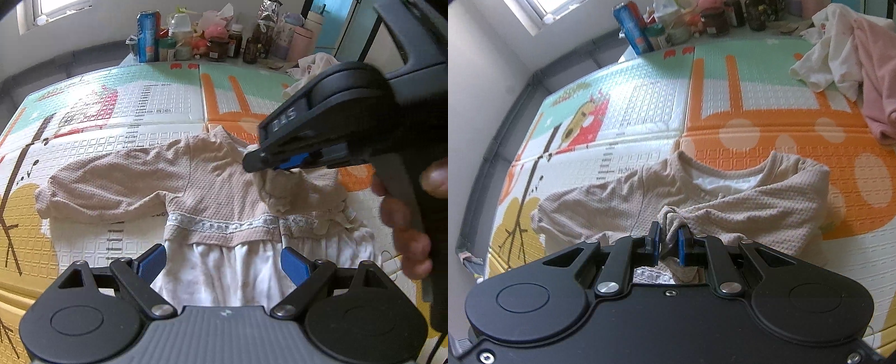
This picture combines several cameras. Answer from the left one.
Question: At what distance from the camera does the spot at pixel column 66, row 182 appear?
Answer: Roughly 19.6 centimetres from the viewpoint.

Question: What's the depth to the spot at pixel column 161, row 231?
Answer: Close to 22.1 centimetres.

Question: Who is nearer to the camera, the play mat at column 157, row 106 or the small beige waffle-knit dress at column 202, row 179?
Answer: The small beige waffle-knit dress sits closer.

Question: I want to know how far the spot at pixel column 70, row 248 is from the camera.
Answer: Depth: 19.0 centimetres.

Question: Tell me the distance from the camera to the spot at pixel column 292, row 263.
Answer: Depth: 12.0 centimetres.

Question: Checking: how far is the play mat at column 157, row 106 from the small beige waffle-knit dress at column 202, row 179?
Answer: That's roughly 20.8 centimetres.

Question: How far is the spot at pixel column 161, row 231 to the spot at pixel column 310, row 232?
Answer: Approximately 17.2 centimetres.

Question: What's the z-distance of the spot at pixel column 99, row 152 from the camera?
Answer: I'd say 26.7 centimetres.

